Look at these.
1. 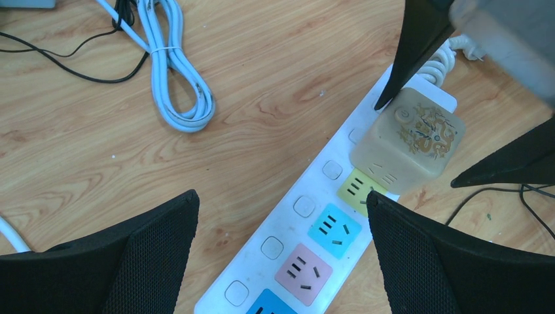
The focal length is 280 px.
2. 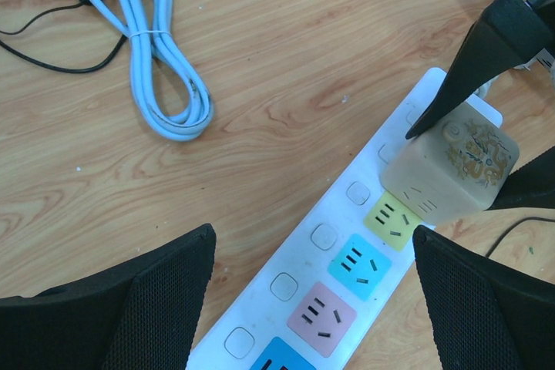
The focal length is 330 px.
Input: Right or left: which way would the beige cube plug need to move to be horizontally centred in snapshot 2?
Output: Left.
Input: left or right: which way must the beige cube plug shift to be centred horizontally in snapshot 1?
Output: Left.
